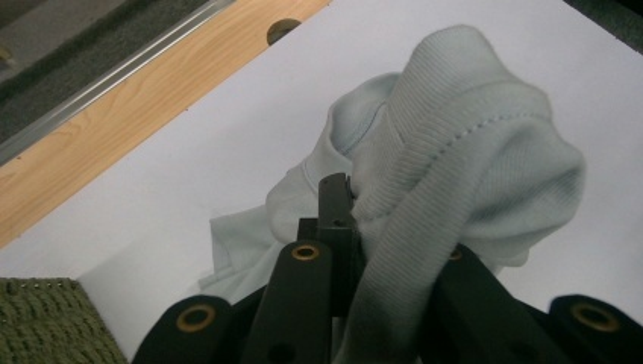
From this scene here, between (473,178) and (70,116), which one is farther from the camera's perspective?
(70,116)

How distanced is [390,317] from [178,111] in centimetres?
36.5

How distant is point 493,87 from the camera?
0.066 m

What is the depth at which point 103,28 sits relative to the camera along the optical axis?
1.127 meters

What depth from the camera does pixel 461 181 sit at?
2.53 inches

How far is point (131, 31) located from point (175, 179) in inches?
42.40

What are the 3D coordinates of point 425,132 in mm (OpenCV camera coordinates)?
(22, -10, 69)

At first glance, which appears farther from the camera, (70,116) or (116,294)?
(70,116)

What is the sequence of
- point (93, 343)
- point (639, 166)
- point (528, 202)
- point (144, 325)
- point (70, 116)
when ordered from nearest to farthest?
1. point (528, 202)
2. point (93, 343)
3. point (144, 325)
4. point (639, 166)
5. point (70, 116)

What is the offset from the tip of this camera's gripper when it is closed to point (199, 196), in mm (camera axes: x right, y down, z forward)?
(-128, 6, 205)

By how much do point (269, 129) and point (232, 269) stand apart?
0.460ft

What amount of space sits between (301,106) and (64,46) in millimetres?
1216

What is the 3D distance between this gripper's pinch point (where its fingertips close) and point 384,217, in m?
0.036

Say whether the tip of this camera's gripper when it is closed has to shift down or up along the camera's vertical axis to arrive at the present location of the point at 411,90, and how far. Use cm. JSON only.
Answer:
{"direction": "up", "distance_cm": 2.8}

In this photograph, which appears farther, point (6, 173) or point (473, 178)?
point (6, 173)

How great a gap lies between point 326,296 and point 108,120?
40.2 cm

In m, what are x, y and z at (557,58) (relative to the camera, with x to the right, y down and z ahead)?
(0.249, -0.131, 0.345)

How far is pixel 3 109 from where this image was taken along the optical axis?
1.058 meters

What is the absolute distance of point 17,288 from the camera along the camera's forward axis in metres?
0.243

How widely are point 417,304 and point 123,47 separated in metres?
1.333

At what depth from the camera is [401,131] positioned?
0.078 meters

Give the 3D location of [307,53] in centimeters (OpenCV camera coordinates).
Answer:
(-1.6, -14.0, 35.9)

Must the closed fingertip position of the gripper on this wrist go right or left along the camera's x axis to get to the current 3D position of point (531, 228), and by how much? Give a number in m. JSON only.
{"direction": "right", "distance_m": 0.047}

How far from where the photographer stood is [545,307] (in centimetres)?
27.7

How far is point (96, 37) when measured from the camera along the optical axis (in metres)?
1.119

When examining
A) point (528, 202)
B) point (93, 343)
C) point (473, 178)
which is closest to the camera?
point (473, 178)

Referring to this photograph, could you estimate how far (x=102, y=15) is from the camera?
3.745ft
